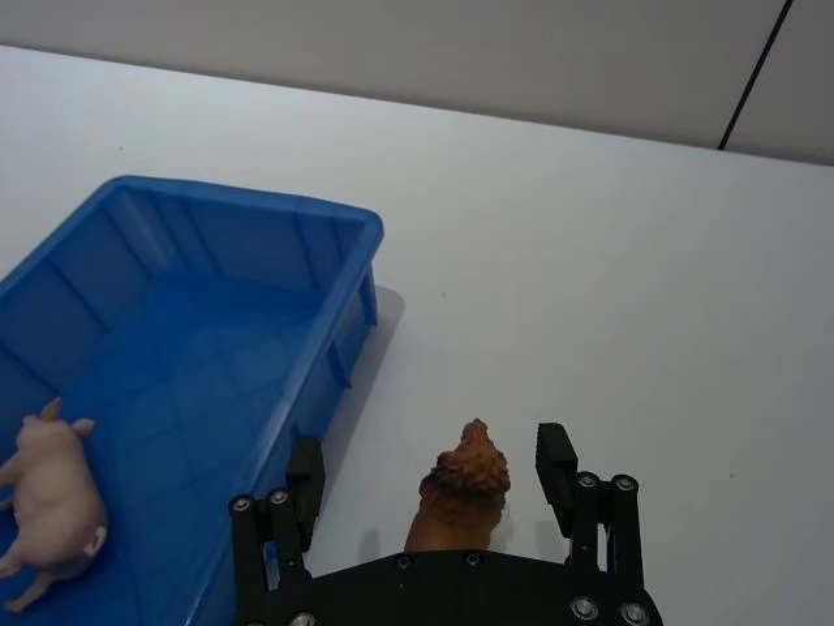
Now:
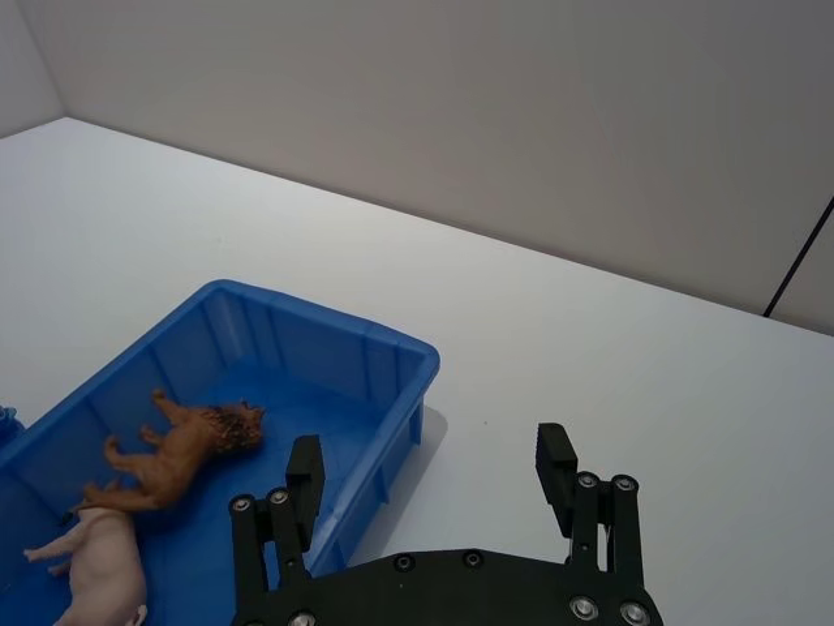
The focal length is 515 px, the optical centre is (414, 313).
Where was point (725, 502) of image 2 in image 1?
[694, 334]
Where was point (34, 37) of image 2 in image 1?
out of view
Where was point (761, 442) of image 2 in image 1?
[726, 272]
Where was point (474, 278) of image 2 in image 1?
[415, 150]
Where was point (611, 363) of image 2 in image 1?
[569, 216]
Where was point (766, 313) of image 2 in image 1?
[722, 145]
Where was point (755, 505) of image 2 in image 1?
[724, 332]
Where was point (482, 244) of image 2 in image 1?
[419, 115]
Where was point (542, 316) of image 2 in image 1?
[492, 179]
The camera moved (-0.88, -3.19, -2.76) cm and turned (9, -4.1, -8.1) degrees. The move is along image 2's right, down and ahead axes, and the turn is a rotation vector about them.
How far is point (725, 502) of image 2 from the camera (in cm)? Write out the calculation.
Match in image 1: (694, 334)
Lens distortion: small
Without the rotation = (694, 334) rotated by (-9, 4.1, 8.1) degrees = (740, 464)
Parallax in y = 464 − 502 = -38 px
Pixels from centre = 464 − 313 = 151 px
Depth = (focal length × move down − pixels from centre × move ahead) ÷ parallax = (515 × (-3.19) − 151 × (-2.76)) ÷ (-38) = (-1642.85 − (-416.76)) ÷ (-38) = -1226.09 ÷ (-38) = 32.3 cm
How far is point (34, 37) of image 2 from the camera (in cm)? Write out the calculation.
Match in image 1: out of view, so can't triangulate
Depth ≈ 72.1 cm
